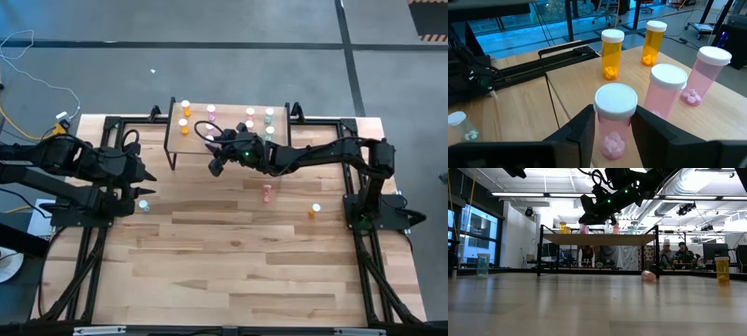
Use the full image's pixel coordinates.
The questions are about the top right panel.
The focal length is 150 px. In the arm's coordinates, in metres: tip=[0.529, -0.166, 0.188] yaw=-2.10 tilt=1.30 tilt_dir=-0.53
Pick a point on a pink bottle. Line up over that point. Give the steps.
Pink bottle: pixel (616, 122)
Going straight down, the gripper lands at: (615, 109)
Gap right in the image ≈ -0.001 m
Gap up in the image ≈ -0.018 m
Image right, in the arm's axes = (cos(yaw), sin(yaw)) = (cos(-2.10), sin(-2.10)) = (-0.505, -0.863)
Image up, in the arm's axes = (-sin(yaw), cos(yaw)) = (0.863, -0.505)
Move = gap right × image right + gap up × image up = -0.001 × (-0.505, -0.863) + (-0.018) × (0.863, -0.505) = (-0.015, 0.010) m
New position = tip + move = (0.529, -0.166) + (-0.015, 0.010) = (0.514, -0.156) m
Distance to move = √((-0.015)² + 0.010²) = 0.018 m
Lined up before moving (within 0.02 m)? 0.018 < 0.02, so yes
